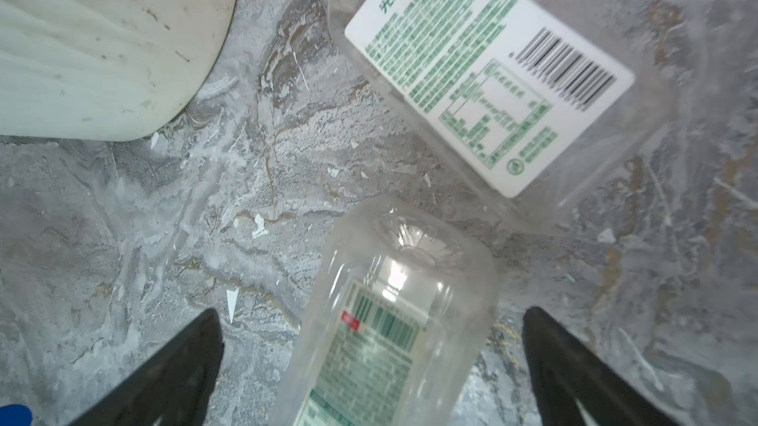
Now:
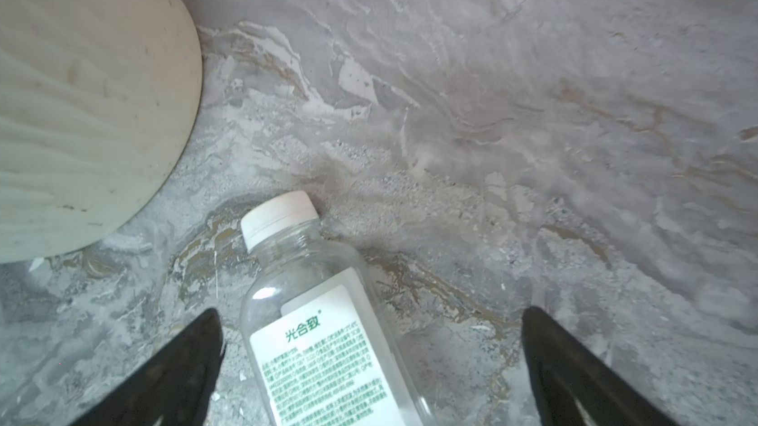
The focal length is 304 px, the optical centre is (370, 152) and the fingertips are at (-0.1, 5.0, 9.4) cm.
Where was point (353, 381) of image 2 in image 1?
[471, 10]
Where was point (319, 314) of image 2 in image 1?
out of view
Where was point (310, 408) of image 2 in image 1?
[430, 62]
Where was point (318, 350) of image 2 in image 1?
[420, 2]
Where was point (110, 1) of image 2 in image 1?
out of view
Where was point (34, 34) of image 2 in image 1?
out of view
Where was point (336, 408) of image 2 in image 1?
[460, 46]
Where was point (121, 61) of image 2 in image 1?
out of view
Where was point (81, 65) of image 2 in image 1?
out of view
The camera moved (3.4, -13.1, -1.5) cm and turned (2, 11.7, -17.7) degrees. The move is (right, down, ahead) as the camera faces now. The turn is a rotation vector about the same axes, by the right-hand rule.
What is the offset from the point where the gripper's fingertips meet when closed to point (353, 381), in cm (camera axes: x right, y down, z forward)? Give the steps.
Match in image 1: (471, 10)
Lens distortion: small
Corrected for the turn = (471, 10) rotated by (-2, -11.7, 17.7) degrees = (439, 56)
Shift in y = 56 - 381 = -325 px
Pixels from centre = 56 - 152 = -96 px
Depth = (focal length * move down - pixels from centre * move ahead) / shift = (304 * (-13.1) - (-96) * (-1.5)) / (-325) = (-3982.4 - 144) / (-325) = -4126.4 / (-325) = 12.7 cm
Right of the camera: about -0.7 cm
Down from the camera: about 9.0 cm
Offset = (right, down, depth) - fingertips = (-0.7, 9.0, 12.7) - (-0.1, 5.0, 9.4) = (-0.6, 4.0, 3.3) cm
If I closed now, would that point be between the fingertips? no
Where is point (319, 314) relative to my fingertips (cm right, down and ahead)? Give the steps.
Match in image 1: out of view, so can't triangulate
Depth by eye: about 14.1 cm
Right of the camera: about -2.3 cm
Down from the camera: about 7.1 cm
Offset = (right, down, depth) - fingertips = (-2.3, 7.1, 14.1) - (-0.1, 5.0, 9.4) = (-2.2, 2.1, 4.7) cm
If I closed now, would that point be between the fingertips? no
